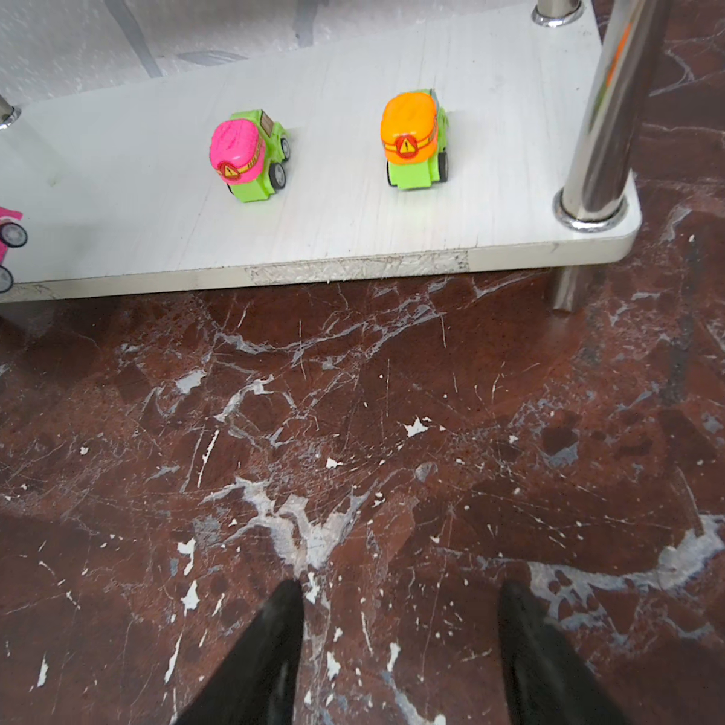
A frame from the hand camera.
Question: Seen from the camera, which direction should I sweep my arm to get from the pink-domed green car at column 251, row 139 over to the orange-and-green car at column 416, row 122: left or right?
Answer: right

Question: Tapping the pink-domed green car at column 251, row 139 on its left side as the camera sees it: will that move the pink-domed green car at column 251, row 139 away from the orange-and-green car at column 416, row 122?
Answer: no

